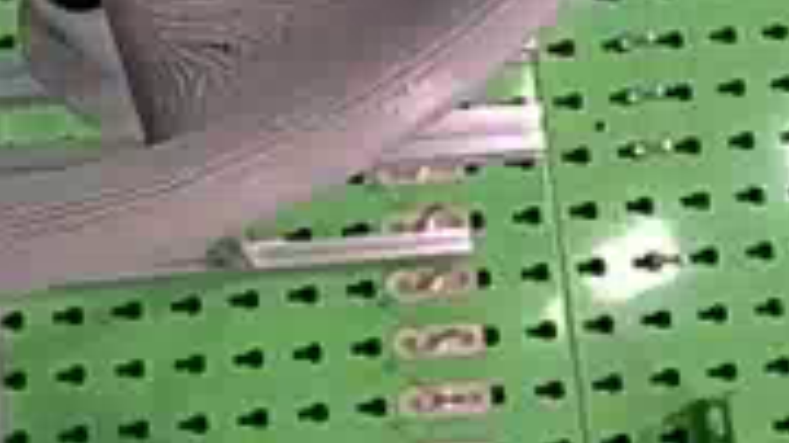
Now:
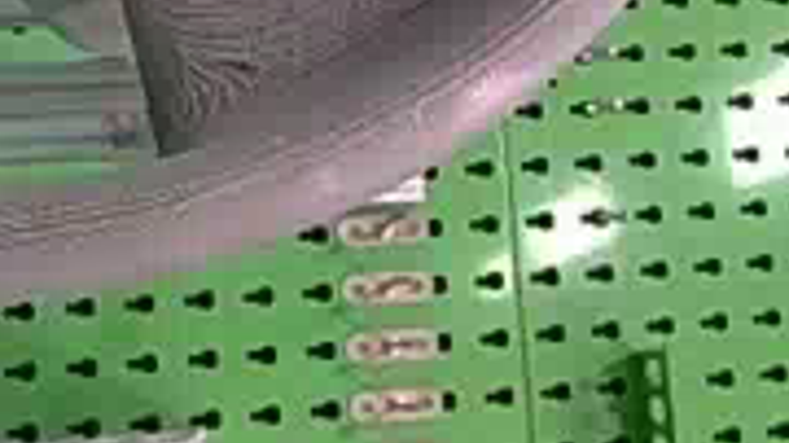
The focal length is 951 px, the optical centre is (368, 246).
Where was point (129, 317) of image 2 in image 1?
[180, 378]
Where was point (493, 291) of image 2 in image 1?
[546, 341]
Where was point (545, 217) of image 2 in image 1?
[597, 262]
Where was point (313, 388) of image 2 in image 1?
out of view
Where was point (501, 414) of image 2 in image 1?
out of view
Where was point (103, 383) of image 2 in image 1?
out of view
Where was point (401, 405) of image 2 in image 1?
out of view
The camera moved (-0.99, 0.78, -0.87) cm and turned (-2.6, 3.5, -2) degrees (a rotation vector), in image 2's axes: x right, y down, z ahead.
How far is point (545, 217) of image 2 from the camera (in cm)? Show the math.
Same point in image 1: (597, 262)
Lens distortion: small
With the camera's turn undone = (597, 262) rotated by (2.6, -3.5, 2) degrees = (536, 226)
Disparity in x = 536 - 545 = -9 px, too small to triangulate
Depth: about 85.3 cm
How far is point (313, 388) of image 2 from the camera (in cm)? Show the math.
Same point in image 1: out of view, so can't triangulate
Depth: about 80.1 cm
